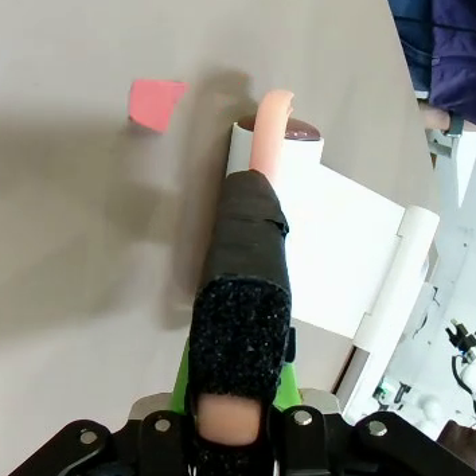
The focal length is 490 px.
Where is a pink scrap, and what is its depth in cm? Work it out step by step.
Position in the image: (156, 102)
Edges: (152, 132), (160, 79)
Apparent size = sqrt((160 - 152)**2 + (132 - 79)**2) = 54 px
Real size ~ 2.1 cm
Distance = focal length * real size / apparent size = 490 * 2.1 / 54 = 19.1 cm
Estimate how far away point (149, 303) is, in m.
0.228
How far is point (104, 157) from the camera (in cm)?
17.5
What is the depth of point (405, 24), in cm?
54.4
